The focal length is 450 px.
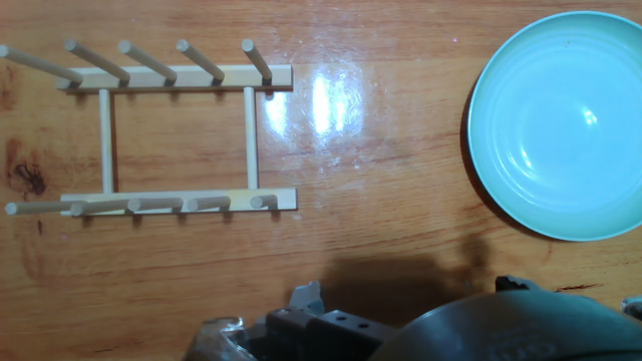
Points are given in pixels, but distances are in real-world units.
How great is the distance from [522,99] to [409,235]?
0.527ft

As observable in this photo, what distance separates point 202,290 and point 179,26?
0.25 m

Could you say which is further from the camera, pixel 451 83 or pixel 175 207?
pixel 451 83

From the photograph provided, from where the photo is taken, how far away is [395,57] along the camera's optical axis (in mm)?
422

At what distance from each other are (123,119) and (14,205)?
5.32 inches

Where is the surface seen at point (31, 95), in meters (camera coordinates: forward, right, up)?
(0.424, -0.276, 0.082)

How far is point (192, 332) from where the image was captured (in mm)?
427

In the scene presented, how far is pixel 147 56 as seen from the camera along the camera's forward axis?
33.9 centimetres

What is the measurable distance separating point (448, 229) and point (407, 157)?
77 mm

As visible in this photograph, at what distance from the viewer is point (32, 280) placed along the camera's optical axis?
42.8 centimetres

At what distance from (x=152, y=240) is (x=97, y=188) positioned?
2.79 inches

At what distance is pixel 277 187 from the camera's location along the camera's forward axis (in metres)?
0.42

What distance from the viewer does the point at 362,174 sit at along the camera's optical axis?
42.5cm

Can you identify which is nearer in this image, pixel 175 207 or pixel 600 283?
pixel 175 207

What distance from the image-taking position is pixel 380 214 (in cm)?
42.5

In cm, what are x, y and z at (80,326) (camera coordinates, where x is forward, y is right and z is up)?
(42.8, -23.2, -13.4)

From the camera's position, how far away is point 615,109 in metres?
0.42

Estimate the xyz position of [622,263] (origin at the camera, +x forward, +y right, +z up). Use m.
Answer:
(0.425, 0.275, -0.074)

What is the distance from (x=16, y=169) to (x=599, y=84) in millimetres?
545

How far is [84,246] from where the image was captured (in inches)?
16.81
